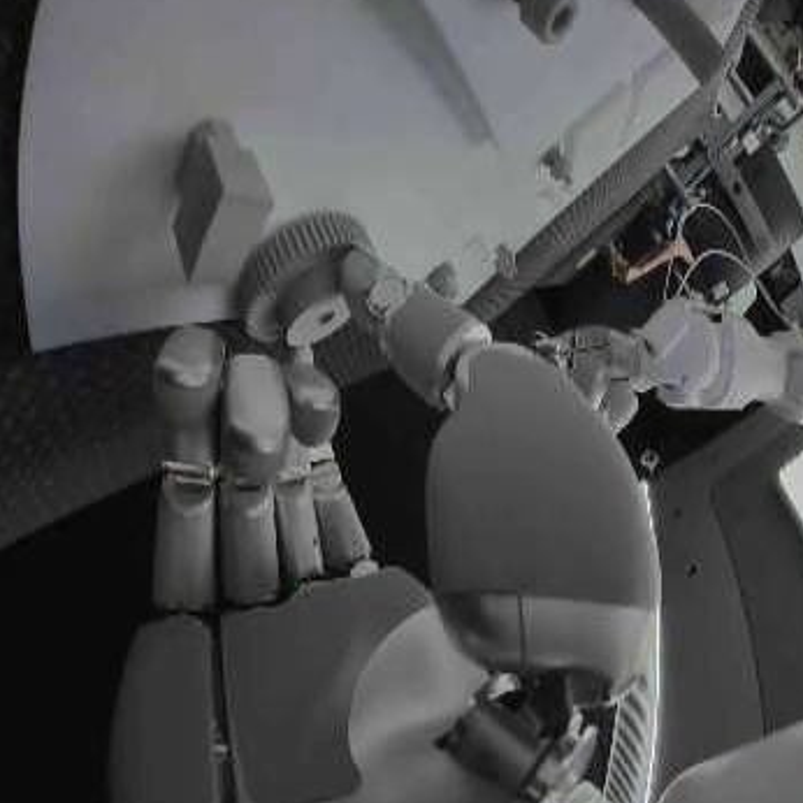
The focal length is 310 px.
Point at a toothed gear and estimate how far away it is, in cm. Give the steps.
Location: (307, 242)
Edge pixels: (241, 317), (350, 216)
Apparent size = √((350 - 241)² + (317 - 216)²) = 149 px
Physical size ≈ 5.2 cm
Distance = focal length · physical size / apparent size = 310 · 5.2 / 149 = 10.8 cm
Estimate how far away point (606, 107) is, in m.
0.132
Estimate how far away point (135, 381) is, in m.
0.118
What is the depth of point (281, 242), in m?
0.102
